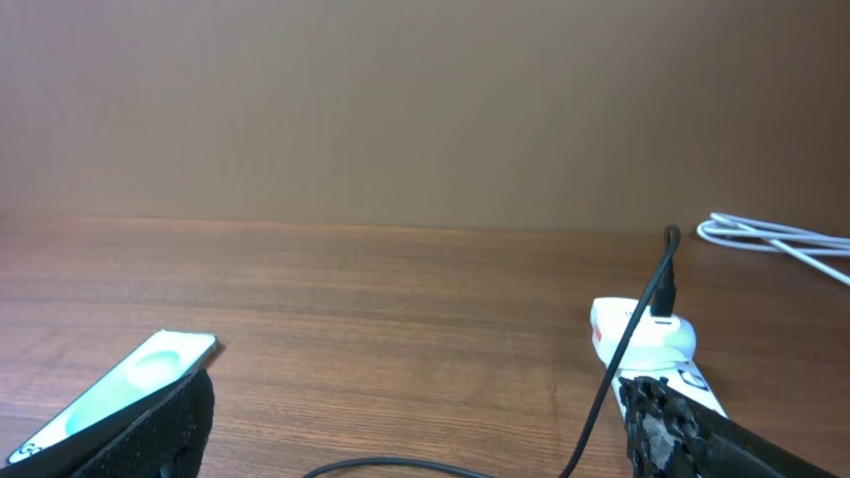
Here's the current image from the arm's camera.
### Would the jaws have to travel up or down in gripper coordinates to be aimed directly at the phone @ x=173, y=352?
Down.

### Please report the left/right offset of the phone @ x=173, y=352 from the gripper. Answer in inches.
Left 9 in.

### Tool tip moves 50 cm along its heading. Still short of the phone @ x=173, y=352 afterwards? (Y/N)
N.

